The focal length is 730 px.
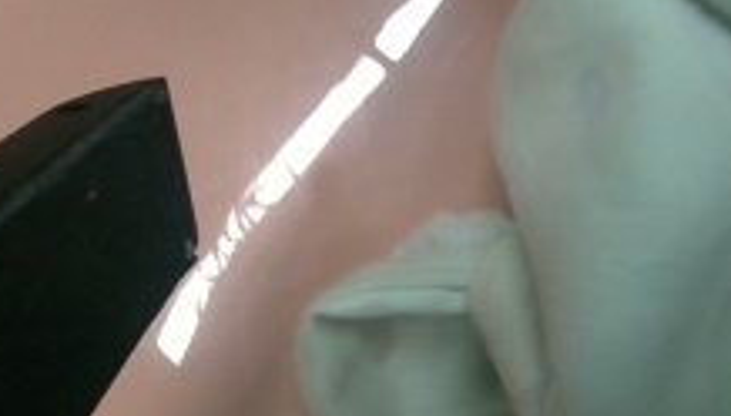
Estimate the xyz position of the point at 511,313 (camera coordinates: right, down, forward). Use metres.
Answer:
(0.020, 0.014, 0.096)

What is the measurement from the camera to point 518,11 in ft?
0.288

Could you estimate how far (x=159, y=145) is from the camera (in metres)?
0.086

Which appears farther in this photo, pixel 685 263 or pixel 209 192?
pixel 209 192

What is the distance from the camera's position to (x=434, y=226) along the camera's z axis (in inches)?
5.37

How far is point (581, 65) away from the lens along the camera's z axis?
0.089m

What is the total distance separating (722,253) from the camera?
8.2 centimetres

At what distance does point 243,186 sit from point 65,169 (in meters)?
0.071

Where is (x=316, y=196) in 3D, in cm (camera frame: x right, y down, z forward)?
(-0.9, -0.2, 14.2)

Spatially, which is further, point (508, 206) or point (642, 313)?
point (508, 206)

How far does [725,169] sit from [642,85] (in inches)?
0.56

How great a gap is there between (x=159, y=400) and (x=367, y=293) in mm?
50

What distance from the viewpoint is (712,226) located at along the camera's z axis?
8.2 centimetres

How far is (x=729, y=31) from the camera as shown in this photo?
82 millimetres

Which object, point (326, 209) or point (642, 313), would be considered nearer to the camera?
point (642, 313)

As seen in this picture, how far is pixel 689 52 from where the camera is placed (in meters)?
0.081

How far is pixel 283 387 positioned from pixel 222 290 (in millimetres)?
21

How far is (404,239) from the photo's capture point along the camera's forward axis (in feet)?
0.453

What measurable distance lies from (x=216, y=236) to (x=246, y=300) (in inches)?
0.52

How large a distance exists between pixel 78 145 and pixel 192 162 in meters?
0.070

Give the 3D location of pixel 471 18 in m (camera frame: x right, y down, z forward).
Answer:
(0.020, -0.037, 0.137)
